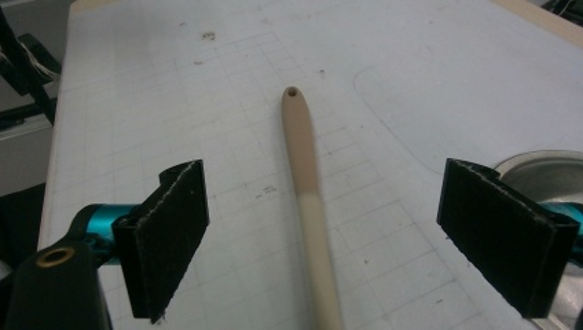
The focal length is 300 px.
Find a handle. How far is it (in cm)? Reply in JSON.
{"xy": [307, 165], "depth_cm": 22.2}
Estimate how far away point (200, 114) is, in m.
0.277
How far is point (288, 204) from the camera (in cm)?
21.3
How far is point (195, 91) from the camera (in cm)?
29.8
